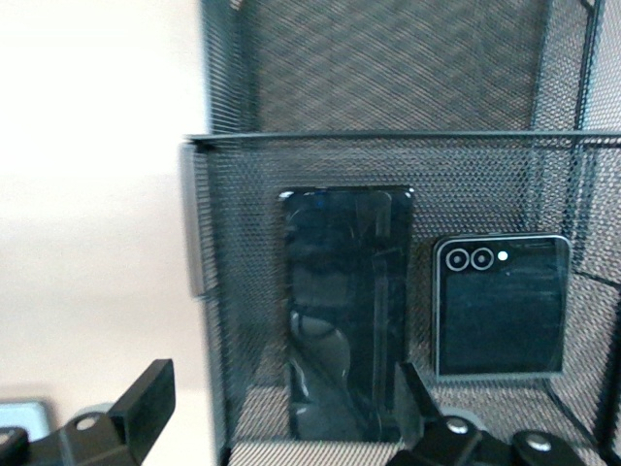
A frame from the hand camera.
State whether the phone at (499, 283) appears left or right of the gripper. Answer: Right, judging by the image.
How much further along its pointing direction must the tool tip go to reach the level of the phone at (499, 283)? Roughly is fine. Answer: Roughly 0.04 meters.
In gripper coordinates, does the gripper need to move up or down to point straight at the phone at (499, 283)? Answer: The gripper should go up.
